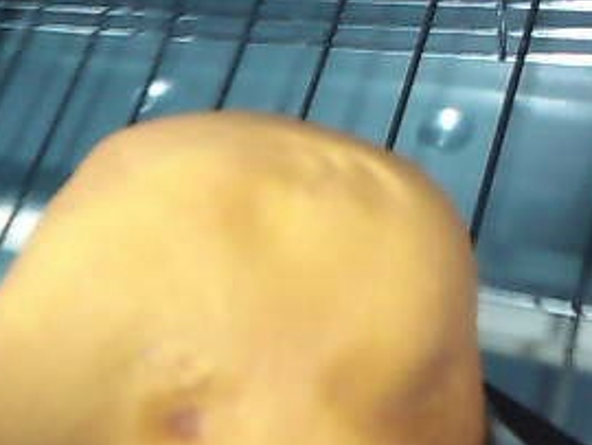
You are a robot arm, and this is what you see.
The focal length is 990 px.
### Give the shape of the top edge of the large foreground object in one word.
Rounded

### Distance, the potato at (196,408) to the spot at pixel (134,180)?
1.0 inches

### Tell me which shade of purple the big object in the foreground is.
It's yellow-orange, not purple.

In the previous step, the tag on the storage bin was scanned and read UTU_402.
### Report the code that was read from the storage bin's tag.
The storage bin's tag read UTU_402.

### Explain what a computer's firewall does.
A firewall monitors network traffic and blocks connections that aren't allowed.

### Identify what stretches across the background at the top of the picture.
It is a wire rack with thin dark bars.

